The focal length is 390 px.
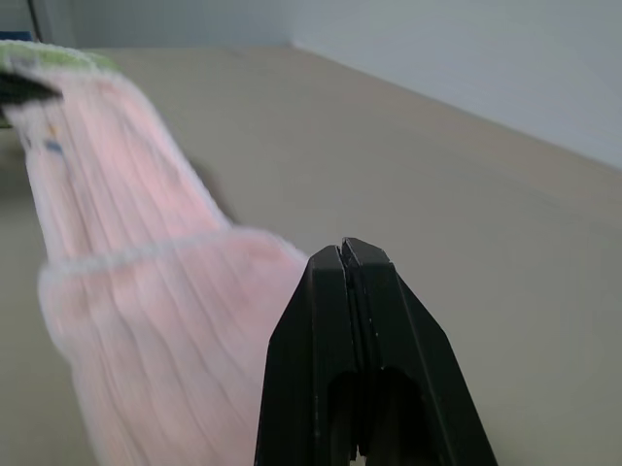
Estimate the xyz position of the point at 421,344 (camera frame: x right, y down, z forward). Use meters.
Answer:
(0.019, 0.018, 0.062)

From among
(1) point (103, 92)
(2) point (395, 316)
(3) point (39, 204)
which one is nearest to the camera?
(2) point (395, 316)

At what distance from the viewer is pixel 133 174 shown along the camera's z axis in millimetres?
306

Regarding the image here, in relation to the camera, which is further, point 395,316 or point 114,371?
point 114,371

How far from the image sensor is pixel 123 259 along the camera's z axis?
0.231 m

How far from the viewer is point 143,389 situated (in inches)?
6.72

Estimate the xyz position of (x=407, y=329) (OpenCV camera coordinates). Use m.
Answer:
(0.017, 0.016, 0.063)

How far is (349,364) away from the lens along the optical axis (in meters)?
0.059

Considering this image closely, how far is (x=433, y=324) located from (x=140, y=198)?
26.6cm

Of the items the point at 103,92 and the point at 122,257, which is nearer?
the point at 122,257

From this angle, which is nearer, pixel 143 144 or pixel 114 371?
pixel 114 371

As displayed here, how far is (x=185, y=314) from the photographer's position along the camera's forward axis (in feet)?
0.671

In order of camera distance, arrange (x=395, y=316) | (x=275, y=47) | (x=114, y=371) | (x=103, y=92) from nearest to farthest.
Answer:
(x=395, y=316)
(x=114, y=371)
(x=103, y=92)
(x=275, y=47)

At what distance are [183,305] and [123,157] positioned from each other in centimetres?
17.4

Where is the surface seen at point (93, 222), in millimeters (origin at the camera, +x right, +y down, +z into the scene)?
(-144, -6, 259)

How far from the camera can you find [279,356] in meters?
0.062

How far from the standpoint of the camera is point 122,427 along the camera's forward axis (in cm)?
16.0

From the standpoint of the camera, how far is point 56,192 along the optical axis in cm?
27.7

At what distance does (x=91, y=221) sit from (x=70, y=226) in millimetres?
13

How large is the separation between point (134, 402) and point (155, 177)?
189mm

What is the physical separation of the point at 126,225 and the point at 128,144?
0.360 feet

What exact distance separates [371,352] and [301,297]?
0.018m

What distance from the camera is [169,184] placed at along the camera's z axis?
11.87 inches
